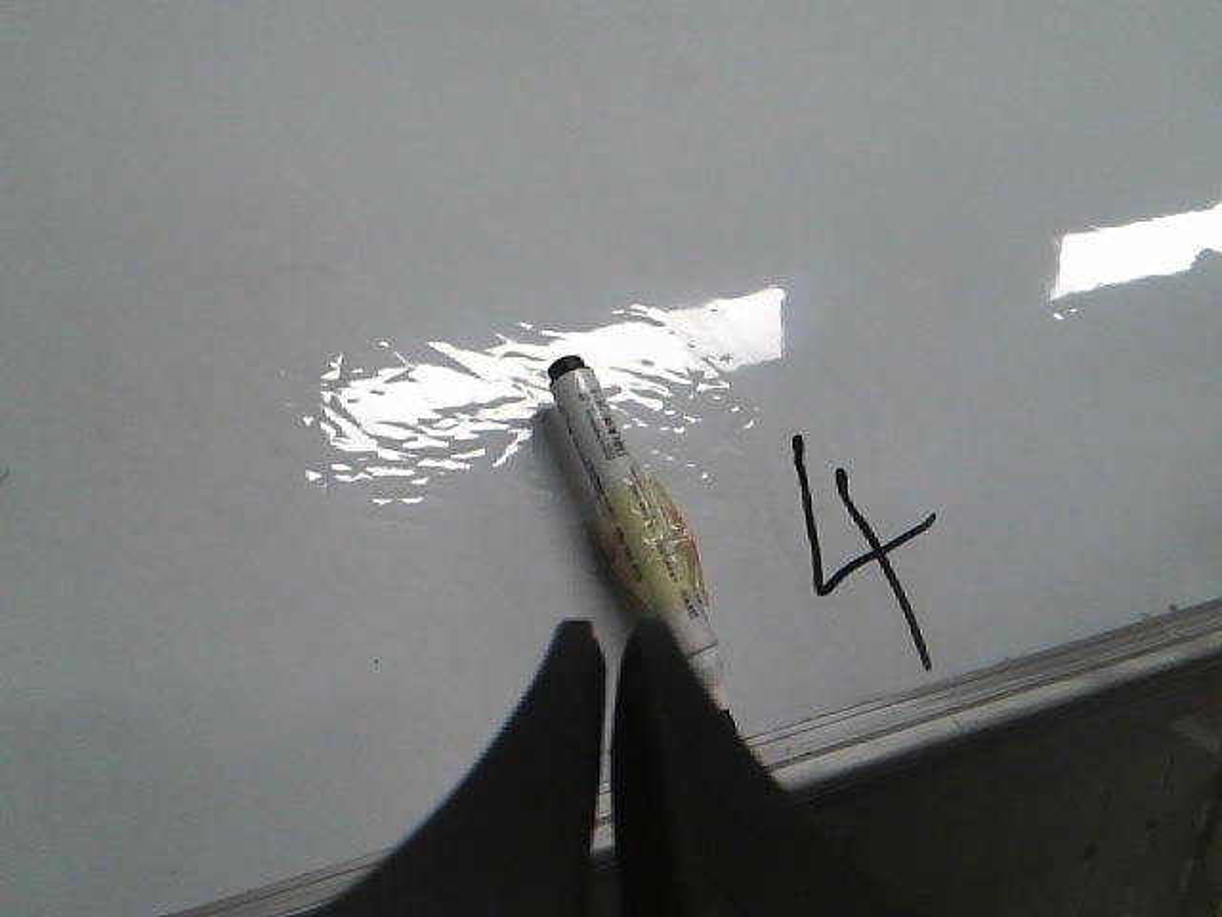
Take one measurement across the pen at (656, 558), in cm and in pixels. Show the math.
Real span ~ 11.8 cm
Edge pixels: (557, 360), (725, 695)
Span in pixels = sqrt((725 - 557)**2 + (695 - 360)**2) = 375 px
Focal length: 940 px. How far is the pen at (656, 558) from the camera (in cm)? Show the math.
Depth = focal length * real span / span in pixels = 940 * 11.8 / 375 = 29.6 cm
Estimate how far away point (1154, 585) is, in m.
0.353
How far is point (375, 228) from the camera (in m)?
0.338
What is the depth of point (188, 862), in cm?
25.3
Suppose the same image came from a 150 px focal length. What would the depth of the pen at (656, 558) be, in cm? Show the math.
Depth = focal length * real span / span in pixels = 150 * 11.8 / 375 = 4.7 cm
